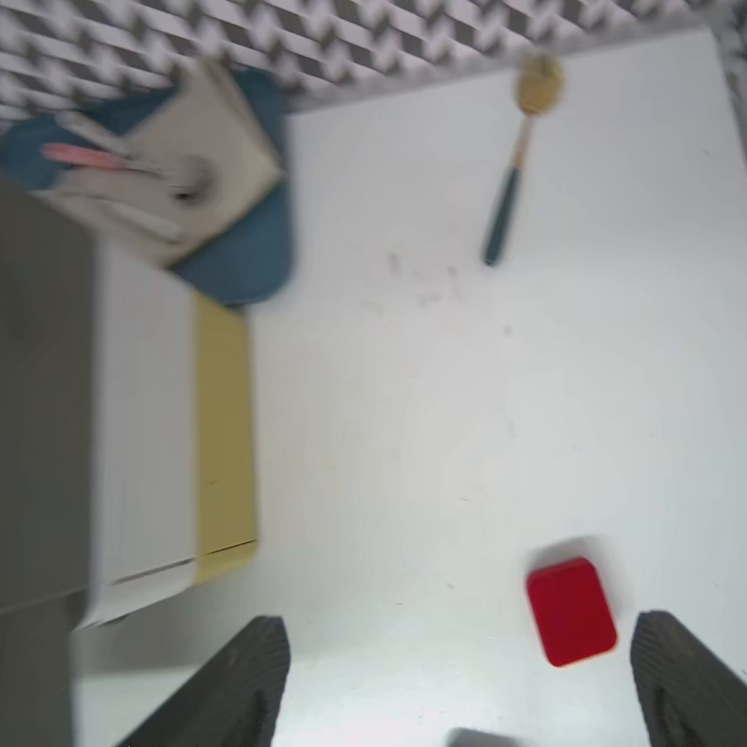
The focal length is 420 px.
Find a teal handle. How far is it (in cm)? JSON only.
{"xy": [496, 242], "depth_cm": 36.0}
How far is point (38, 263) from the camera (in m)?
0.189
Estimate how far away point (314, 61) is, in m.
0.393
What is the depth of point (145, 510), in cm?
23.1
